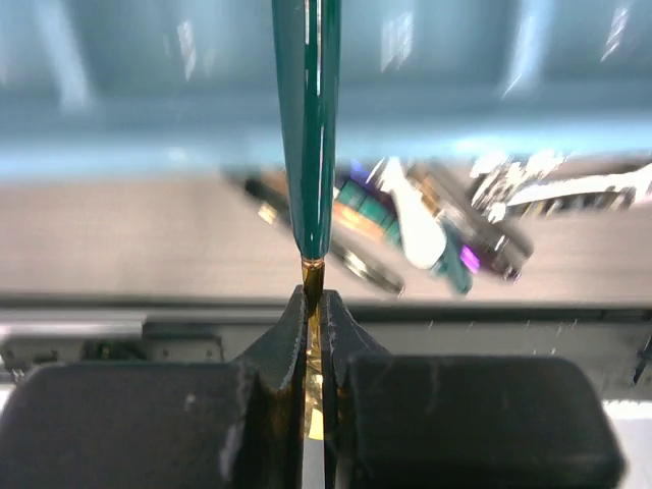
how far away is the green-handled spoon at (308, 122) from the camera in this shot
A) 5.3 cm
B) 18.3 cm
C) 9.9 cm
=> C
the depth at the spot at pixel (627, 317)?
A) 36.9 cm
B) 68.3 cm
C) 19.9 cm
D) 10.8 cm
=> A
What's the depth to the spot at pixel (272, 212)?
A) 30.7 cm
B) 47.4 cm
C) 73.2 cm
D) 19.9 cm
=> A
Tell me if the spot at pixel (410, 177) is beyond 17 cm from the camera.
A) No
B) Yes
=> B
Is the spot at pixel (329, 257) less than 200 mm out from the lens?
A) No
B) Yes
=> A
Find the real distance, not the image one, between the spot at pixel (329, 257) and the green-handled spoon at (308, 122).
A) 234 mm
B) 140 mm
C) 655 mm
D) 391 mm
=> A
